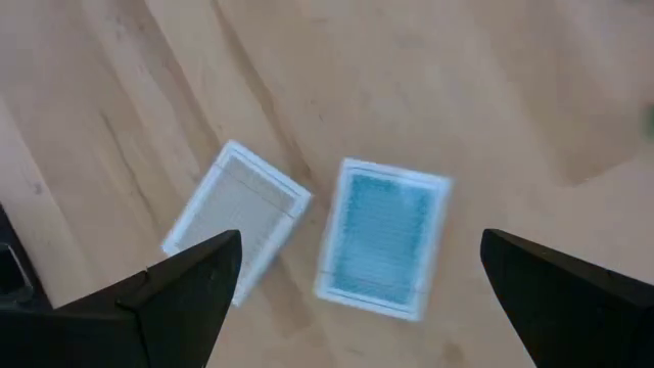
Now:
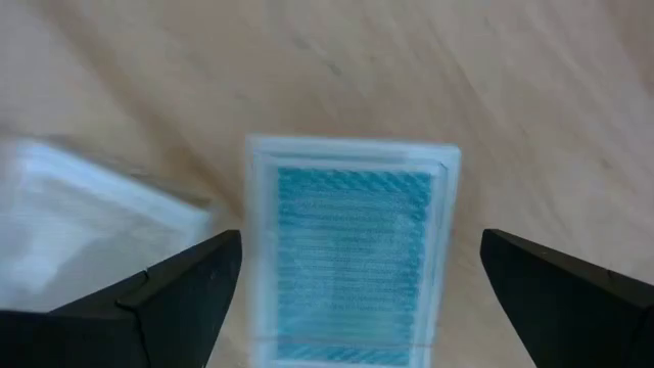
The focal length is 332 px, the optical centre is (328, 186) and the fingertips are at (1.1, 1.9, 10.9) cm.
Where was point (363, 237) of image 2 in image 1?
[392, 219]
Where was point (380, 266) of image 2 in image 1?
[398, 238]
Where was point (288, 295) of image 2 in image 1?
[345, 248]
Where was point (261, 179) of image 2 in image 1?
[344, 180]
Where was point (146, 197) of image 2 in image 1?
[281, 179]
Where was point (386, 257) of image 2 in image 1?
[403, 233]
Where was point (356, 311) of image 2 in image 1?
[381, 264]
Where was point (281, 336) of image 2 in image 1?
[335, 273]
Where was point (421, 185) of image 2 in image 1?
[429, 195]
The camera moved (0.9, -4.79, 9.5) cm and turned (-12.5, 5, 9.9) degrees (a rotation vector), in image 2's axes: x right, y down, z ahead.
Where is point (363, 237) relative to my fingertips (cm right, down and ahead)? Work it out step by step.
Match in image 1: (392, 219)
Lens distortion: small
With the camera's turn undone = (392, 219) rotated by (12.5, -5, -9.9) degrees = (361, 138)
Shift in y = 138 − 237 = -99 px
Pixels from centre = 138 − 186 = -48 px
Depth = (focal length × move down − pixels from centre × move ahead) / shift = (332 × (-4.79) − (-48) × 9.5) / (-99) = (-1590.28 − (-456)) / (-99) = -1134.28 / (-99) = 11.5 cm
Right of the camera = (x − centre x) × depth / focal length = (363 − 328) × 11.5 / 332 = 1.2 cm
Down from the camera = (y − centre y) × depth / focal length = (237 − 186) × 11.5 / 332 = 1.8 cm
From the fingertips = (right, down, depth) − fingertips = (1.2, 1.8, 11.5) − (1.1, 1.9, 10.9) = (0.1, -0.1, 0.6) cm
Between the fingers? yes
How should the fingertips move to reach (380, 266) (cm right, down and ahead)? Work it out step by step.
Match in image 1: (398, 238)
Lens distortion: small
With the camera's turn undone = (398, 238) rotated by (12.5, -5, -9.9) degrees = (369, 155)
Shift in y = 155 − 266 = -111 px
Pixels from centre = 155 − 186 = -31 px
Depth = (focal length × move down − pixels from centre × move ahead) / shift = (332 × (-4.79) − (-31) × 9.5) / (-111) = (-1590.28 − (-294.5)) / (-111) = -1295.78 / (-111) = 11.7 cm
Right of the camera = (x − centre x) × depth / focal length = (380 − 328) × 11.7 / 332 = 1.8 cm
Down from the camera = (y − centre y) × depth / focal length = (266 − 186) × 11.7 / 332 = 2.8 cm
From the fingertips = (right, down, depth) − fingertips = (1.8, 2.8, 11.7) − (1.1, 1.9, 10.9) = (0.7, 0.9, 0.8) cm
Between the fingers? maybe
